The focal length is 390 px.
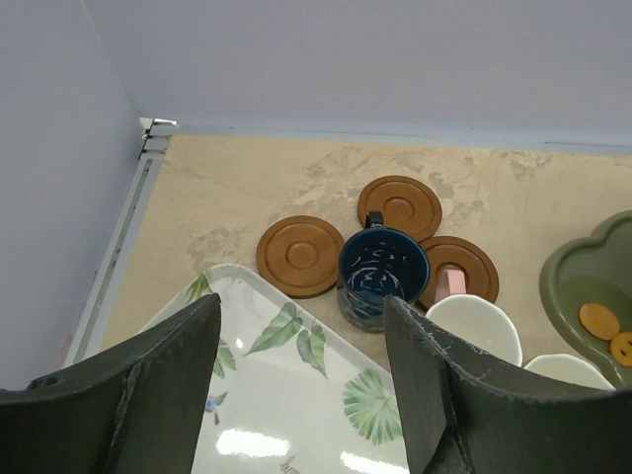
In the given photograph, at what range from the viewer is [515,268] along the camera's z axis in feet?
1.547

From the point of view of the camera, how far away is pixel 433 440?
0.089 metres

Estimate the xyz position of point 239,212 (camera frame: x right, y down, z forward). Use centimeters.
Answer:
(-10.9, -3.6, 50.6)

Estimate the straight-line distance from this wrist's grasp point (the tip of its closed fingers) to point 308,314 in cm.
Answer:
27.4

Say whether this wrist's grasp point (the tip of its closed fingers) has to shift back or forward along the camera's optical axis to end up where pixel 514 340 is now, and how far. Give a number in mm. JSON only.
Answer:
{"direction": "forward", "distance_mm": 164}

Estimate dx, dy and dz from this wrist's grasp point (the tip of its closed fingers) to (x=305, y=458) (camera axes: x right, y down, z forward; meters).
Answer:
(-0.007, 0.179, 0.207)

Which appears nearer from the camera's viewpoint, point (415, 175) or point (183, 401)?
point (183, 401)

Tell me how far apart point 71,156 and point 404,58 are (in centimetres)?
43.1

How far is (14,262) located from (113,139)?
0.228m

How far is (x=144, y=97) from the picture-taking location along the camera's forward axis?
0.575 metres

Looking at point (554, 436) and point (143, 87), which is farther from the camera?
point (143, 87)

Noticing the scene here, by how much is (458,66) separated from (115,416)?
1.820 feet

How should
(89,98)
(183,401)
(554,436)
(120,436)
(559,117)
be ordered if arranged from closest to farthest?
(554,436) → (120,436) → (183,401) → (89,98) → (559,117)

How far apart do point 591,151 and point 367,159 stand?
1.131ft

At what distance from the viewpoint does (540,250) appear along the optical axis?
0.486m

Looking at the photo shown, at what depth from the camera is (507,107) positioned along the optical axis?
0.556 metres

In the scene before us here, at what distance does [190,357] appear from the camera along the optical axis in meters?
0.112

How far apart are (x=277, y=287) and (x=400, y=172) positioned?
24.6 centimetres

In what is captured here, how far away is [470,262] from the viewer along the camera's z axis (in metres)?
0.464

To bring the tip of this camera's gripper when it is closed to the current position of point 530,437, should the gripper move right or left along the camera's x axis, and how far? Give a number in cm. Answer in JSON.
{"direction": "right", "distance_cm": 3.6}

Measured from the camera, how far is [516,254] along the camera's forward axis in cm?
48.2

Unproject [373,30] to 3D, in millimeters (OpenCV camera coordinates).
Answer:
(64, -259, 472)

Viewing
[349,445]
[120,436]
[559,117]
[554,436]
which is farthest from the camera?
[559,117]

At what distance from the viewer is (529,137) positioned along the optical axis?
59.1 cm

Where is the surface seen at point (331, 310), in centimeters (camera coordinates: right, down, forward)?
(1.0, 8.0, 43.9)

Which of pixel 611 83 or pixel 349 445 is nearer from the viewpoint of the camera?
pixel 349 445

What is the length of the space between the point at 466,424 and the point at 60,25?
1.794 ft
